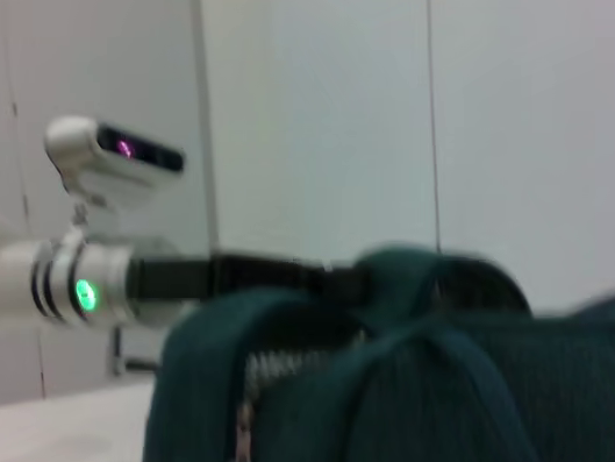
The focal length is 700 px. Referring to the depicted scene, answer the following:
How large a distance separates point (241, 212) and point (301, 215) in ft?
0.802

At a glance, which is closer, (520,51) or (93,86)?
(520,51)

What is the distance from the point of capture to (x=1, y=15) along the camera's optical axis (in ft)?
3.973

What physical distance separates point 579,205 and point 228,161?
0.790 metres

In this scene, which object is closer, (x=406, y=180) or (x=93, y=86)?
(x=406, y=180)

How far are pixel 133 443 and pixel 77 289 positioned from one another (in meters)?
0.291

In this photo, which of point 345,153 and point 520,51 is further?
point 345,153

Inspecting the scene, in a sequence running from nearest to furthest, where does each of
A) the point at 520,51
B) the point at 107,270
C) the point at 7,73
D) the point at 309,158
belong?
the point at 107,270 < the point at 520,51 < the point at 309,158 < the point at 7,73

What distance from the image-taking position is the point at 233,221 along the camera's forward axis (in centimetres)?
127.8

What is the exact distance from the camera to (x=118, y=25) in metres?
1.285

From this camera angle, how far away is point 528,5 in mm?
588

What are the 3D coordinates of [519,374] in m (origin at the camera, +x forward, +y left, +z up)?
(0.242, -0.072, -0.049)

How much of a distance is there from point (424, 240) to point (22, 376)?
96.5cm

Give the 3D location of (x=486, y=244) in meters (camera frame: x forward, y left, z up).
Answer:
(0.670, -0.170, -0.013)

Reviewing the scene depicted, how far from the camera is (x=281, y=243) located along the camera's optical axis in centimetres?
108.7

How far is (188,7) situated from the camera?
1.330 m

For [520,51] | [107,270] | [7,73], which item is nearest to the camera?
[107,270]

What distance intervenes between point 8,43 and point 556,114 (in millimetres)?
985

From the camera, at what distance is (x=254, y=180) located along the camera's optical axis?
1164mm

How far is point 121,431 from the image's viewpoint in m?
0.680

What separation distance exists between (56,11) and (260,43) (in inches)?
16.34

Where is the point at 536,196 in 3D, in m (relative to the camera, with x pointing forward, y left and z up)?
(0.605, -0.195, 0.030)

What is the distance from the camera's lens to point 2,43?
121.4cm
